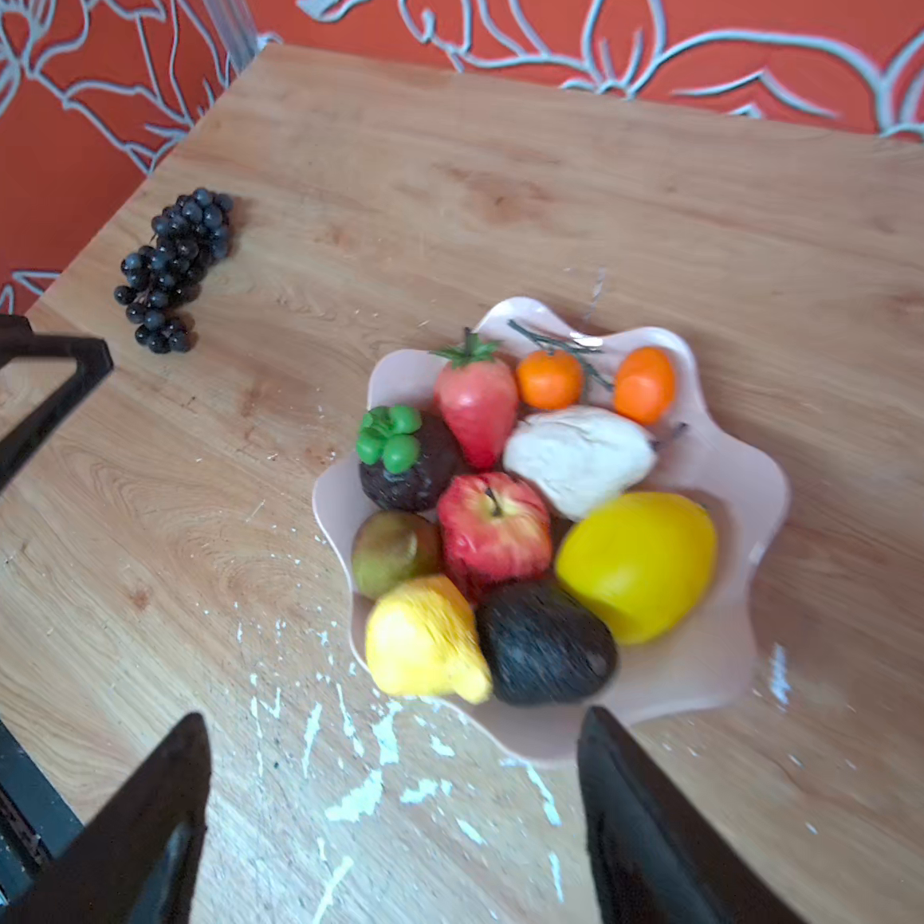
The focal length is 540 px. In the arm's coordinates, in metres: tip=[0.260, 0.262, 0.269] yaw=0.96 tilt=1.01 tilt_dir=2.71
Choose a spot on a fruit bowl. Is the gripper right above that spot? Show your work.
Fruit bowl: pixel (733, 480)
Going straight down, the gripper lands at: (499, 746)
Offset right in the picture ≈ 0.138 m
Offset up in the picture ≈ 0.117 m
Picture right, in the arm's axes = (cos(yaw), sin(yaw)) = (cos(0.96), sin(0.96)) = (0.574, 0.819)
Picture up, in the arm's axes = (-sin(yaw), cos(yaw)) = (-0.819, 0.574)
Move = offset right × picture right + offset up × picture up = 0.138 × (0.574, 0.819) + 0.117 × (-0.819, 0.574) = (-0.017, 0.180) m
Goal = tip + move = (0.260, 0.262) + (-0.017, 0.180) = (0.243, 0.442) m
Length of the move = √((-0.017)² + 0.180²) = 0.181 m
Lined up (within 0.02 m)? 0.181 ≥ 0.02, so no
